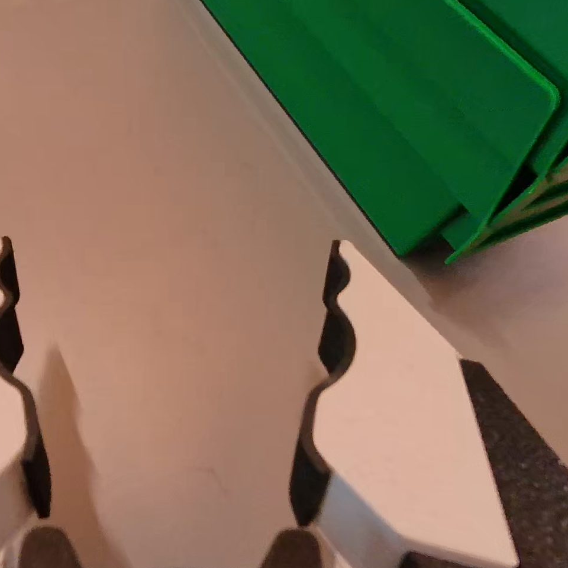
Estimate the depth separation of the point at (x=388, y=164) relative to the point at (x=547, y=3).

The point at (x=388, y=164) sits 75 mm further back.

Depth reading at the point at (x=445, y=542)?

67 mm from the camera.

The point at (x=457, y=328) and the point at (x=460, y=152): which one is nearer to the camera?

It looks like the point at (x=460, y=152) is nearer.

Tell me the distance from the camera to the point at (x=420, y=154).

Depth: 216 mm.

